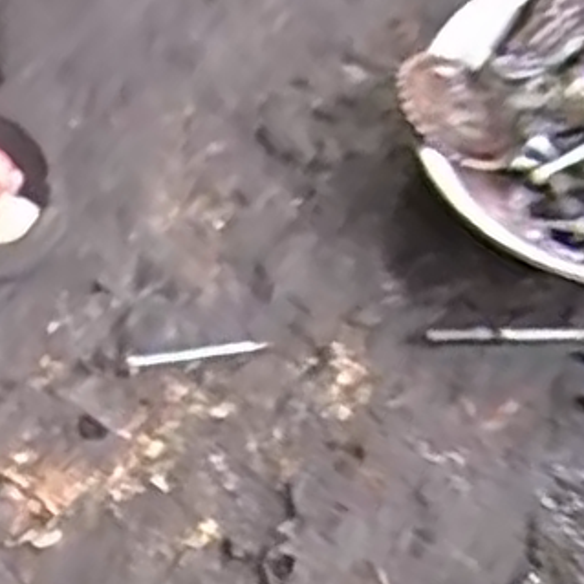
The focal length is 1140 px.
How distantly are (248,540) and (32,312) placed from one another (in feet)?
0.494

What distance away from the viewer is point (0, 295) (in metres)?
0.509

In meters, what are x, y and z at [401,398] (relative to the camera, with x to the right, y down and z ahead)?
(0.044, 0.043, 0.458)

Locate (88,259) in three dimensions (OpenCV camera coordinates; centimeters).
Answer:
(-9.0, -1.4, 51.9)

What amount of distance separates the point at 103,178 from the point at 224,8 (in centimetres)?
14.0

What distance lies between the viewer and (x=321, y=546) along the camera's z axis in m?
0.418

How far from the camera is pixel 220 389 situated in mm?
476

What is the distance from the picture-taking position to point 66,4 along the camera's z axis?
631mm

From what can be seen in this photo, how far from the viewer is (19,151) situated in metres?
0.532

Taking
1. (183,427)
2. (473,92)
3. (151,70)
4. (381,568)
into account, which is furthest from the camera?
(151,70)

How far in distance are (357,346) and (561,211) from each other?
4.43 inches

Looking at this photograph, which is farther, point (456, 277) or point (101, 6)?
point (101, 6)

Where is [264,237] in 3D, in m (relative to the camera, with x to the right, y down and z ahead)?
(-0.012, -0.025, 0.530)

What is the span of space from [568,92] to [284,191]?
0.471 ft

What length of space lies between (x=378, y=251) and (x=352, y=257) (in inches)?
0.47

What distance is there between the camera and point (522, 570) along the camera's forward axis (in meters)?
0.403

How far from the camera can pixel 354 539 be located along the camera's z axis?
0.420m

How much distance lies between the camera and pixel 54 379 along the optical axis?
0.486 metres

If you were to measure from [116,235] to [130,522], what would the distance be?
0.144 meters

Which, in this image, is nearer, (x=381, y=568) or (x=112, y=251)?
(x=381, y=568)

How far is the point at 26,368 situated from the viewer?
48.9 cm

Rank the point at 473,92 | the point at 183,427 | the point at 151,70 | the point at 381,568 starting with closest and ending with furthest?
the point at 381,568, the point at 183,427, the point at 473,92, the point at 151,70
